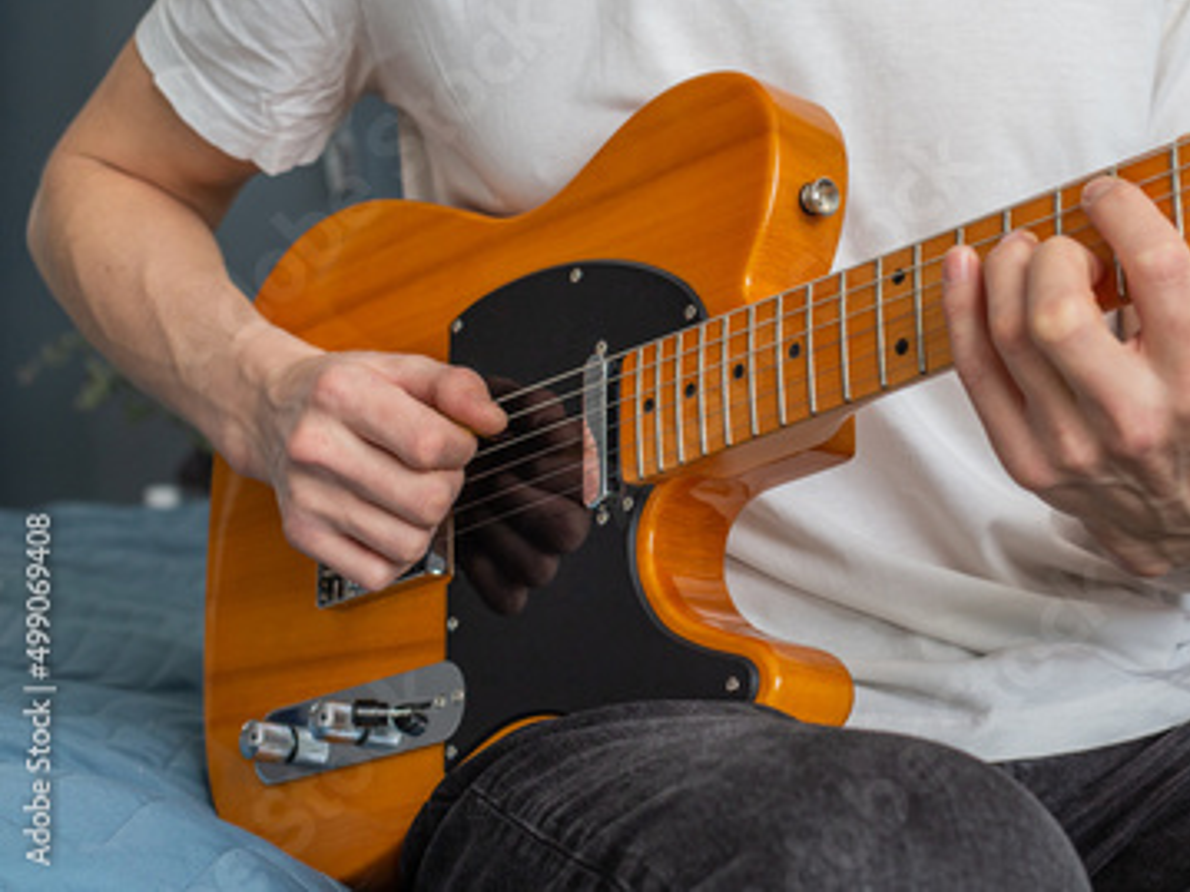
foreground pick, the spot at (164, 253) vs the spot at (823, 382) ... spot at (823, 382)
the black pickguard depth from viewpoint (metres) ... 1.29
the spot at (1141, 522) camera distance (metres) ... 1.18
the spot at (1069, 157) depth (from camera) (metres) ... 1.41
estimated 3D distance, the spot at (164, 253) to the black pickguard located at (601, 572) (metres) ... 0.41
spatial distance the spot at (1069, 157) to the spot at (1141, 522) (metres) ... 0.29
